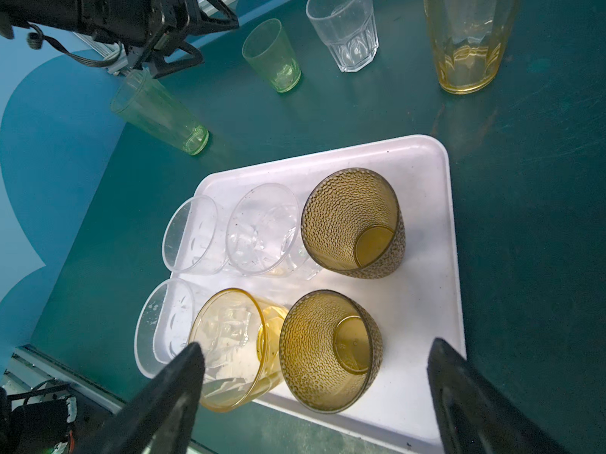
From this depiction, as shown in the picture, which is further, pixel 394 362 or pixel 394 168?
pixel 394 168

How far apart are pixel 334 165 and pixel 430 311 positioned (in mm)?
193

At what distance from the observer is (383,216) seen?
0.250 meters

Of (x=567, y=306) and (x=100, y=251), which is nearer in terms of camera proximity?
(x=567, y=306)

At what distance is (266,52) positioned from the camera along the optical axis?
35.9cm

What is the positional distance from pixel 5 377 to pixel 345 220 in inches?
30.49

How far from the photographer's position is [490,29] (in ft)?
0.701

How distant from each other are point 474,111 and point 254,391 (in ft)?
1.082

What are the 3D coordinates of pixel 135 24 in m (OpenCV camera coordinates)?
(-0.173, -0.195, 0.258)

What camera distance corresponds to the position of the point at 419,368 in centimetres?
22.2

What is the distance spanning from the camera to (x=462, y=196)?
0.817 ft

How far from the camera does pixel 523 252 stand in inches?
8.40

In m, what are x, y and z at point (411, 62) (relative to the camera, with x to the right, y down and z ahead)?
(0.145, -0.205, 0.329)

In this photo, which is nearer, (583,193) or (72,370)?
(583,193)

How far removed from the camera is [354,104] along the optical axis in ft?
1.150

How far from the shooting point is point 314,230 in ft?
0.721

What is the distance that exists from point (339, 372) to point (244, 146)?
34.8cm

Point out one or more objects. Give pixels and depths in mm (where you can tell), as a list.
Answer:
- lilac tray [428, 243]: 249 mm
- tall green glass [158, 114]
